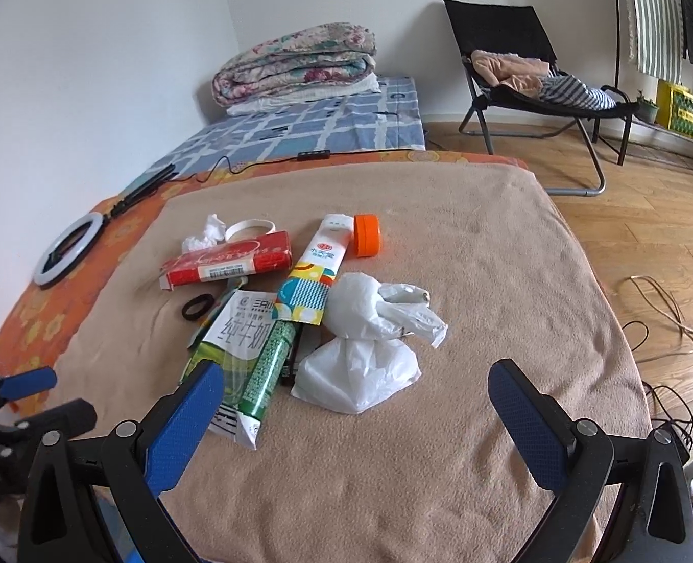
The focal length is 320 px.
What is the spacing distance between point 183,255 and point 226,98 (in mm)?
1129

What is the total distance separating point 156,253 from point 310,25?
5.202 feet

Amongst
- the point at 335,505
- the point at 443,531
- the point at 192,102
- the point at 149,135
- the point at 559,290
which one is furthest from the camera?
the point at 192,102

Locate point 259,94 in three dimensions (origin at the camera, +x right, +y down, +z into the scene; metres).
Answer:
(-0.376, -0.782, 1.120)

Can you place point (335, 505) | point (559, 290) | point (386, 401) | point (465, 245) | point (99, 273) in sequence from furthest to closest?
1. point (99, 273)
2. point (465, 245)
3. point (559, 290)
4. point (386, 401)
5. point (335, 505)

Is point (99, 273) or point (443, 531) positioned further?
point (99, 273)

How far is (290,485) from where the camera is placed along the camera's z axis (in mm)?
181

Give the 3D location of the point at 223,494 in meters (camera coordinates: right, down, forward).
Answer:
(-0.091, 0.156, 0.178)

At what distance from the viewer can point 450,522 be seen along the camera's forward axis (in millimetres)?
149

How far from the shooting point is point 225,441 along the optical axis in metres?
0.209

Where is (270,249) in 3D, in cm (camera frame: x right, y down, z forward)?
(-7.7, -3.2, 31.2)

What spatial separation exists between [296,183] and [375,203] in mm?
142

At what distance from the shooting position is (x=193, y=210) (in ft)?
1.573

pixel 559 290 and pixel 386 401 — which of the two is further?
pixel 559 290

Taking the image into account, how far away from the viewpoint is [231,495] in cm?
17.7

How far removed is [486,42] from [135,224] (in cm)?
150.6

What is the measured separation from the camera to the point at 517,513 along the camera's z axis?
0.464ft

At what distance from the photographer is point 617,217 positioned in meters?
0.763

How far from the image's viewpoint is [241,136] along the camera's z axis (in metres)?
0.879

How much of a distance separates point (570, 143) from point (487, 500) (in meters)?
1.724

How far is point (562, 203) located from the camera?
86.4cm

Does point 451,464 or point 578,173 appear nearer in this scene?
point 451,464

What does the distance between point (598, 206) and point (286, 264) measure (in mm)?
1106
